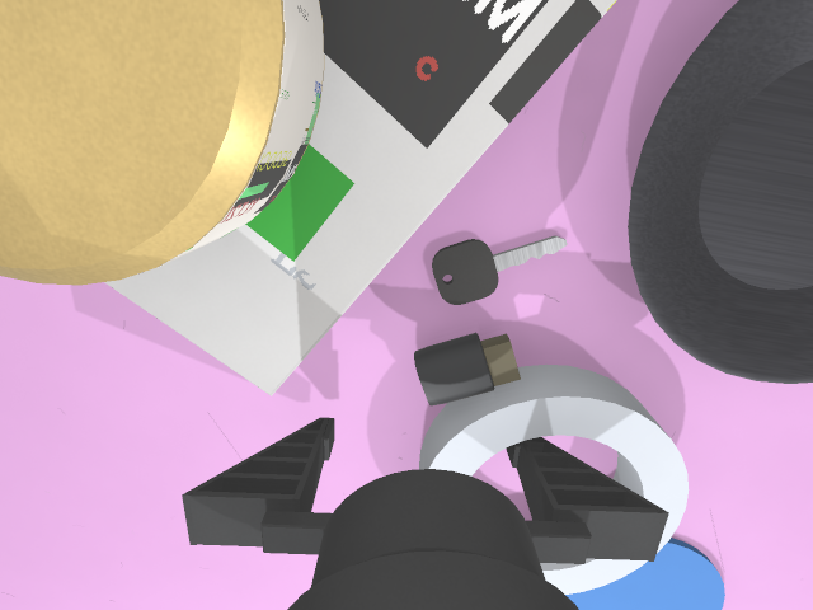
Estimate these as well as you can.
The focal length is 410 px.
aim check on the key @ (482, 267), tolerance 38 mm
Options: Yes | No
No
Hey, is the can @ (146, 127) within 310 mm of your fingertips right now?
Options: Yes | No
Yes
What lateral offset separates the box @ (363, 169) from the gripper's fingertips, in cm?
Left by 1.5 cm.
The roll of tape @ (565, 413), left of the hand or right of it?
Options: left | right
right
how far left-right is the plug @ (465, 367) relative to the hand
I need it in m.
Right by 0.017 m.
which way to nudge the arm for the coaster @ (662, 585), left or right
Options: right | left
right
